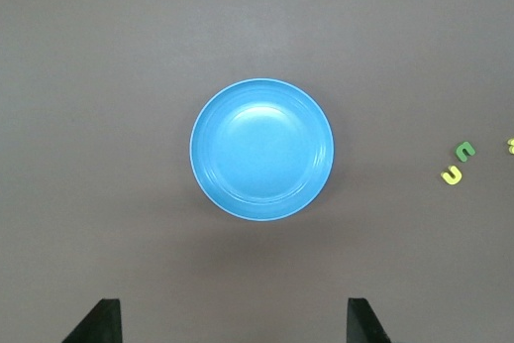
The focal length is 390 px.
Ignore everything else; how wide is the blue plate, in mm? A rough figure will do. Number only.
196

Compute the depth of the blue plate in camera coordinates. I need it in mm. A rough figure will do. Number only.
543

